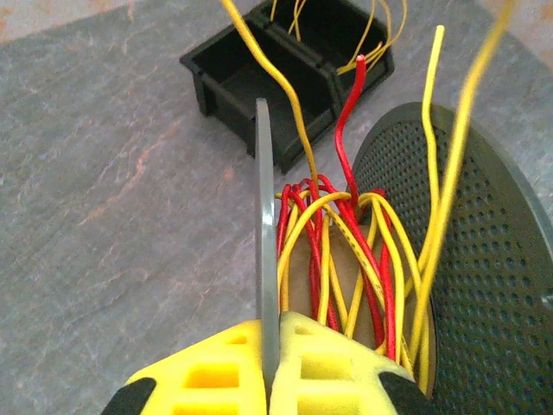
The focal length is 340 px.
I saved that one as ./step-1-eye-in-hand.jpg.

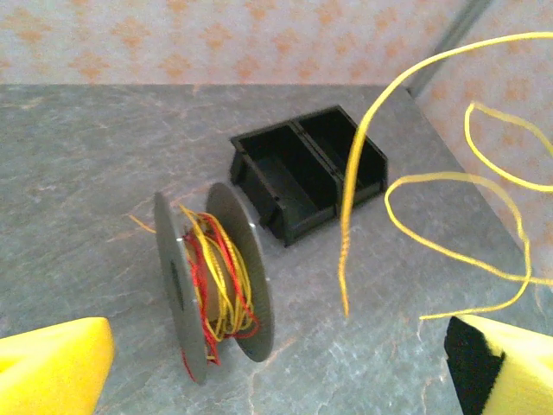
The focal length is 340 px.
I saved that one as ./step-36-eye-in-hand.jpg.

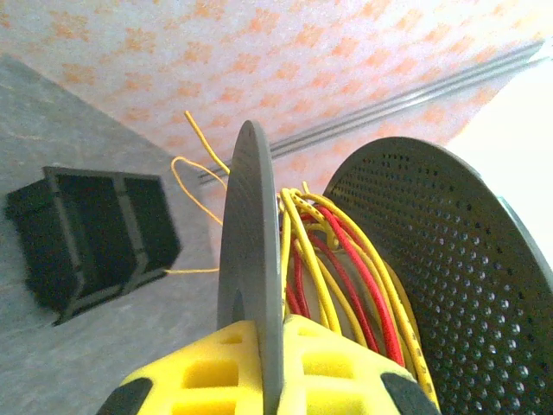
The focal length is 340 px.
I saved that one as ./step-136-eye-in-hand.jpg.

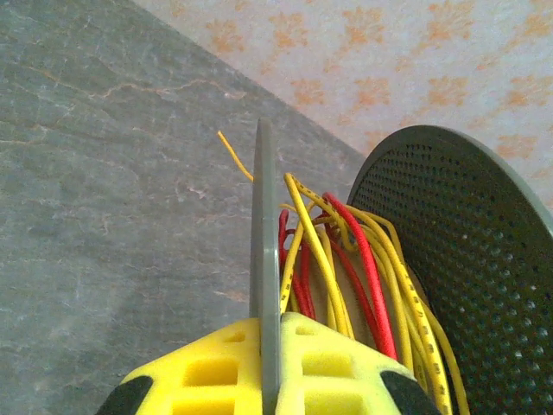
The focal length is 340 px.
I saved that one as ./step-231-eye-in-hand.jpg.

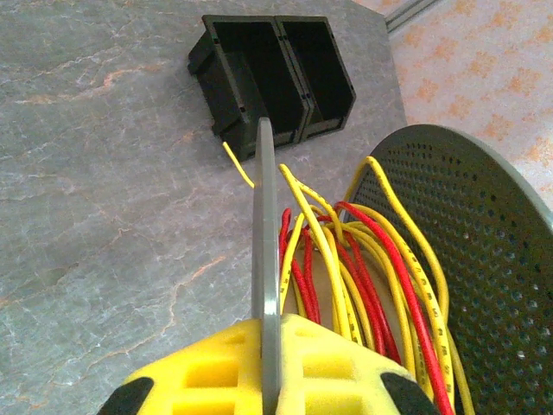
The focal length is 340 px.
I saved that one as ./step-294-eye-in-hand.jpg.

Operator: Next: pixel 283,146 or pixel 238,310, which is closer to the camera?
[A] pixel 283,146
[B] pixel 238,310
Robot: [B] pixel 238,310
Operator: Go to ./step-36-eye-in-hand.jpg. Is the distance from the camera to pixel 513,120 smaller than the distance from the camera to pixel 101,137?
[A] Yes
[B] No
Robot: [B] No
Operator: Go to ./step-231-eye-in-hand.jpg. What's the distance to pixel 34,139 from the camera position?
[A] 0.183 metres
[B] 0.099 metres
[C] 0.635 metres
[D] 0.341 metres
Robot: [D] 0.341 metres
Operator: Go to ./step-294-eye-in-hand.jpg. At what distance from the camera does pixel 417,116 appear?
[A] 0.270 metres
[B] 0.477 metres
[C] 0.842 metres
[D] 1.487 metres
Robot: [C] 0.842 metres
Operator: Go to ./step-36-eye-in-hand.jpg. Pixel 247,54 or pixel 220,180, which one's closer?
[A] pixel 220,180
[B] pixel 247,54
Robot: [A] pixel 220,180
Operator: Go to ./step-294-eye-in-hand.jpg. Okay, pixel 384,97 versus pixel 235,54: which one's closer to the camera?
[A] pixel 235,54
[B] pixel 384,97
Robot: [A] pixel 235,54
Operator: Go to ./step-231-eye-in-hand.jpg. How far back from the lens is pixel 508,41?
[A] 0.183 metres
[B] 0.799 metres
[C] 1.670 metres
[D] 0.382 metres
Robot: [D] 0.382 metres
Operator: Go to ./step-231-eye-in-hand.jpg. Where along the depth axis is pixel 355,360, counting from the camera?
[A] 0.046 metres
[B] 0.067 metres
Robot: [B] 0.067 metres
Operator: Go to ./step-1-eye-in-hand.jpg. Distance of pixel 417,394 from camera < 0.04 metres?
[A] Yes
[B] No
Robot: [B] No
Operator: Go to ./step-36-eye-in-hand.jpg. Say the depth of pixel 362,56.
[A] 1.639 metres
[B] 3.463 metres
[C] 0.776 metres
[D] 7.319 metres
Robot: [C] 0.776 metres
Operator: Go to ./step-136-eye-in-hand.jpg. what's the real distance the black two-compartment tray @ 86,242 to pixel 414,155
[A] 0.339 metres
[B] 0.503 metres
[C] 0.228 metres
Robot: [B] 0.503 metres
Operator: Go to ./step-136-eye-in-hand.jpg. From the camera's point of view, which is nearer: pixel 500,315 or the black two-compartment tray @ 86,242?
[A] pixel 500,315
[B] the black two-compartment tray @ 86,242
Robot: [A] pixel 500,315
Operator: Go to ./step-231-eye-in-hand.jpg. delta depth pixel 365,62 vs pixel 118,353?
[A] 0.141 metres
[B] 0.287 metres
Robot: [A] 0.141 metres
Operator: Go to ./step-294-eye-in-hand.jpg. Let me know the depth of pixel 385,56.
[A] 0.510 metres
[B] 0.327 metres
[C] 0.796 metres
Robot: [C] 0.796 metres
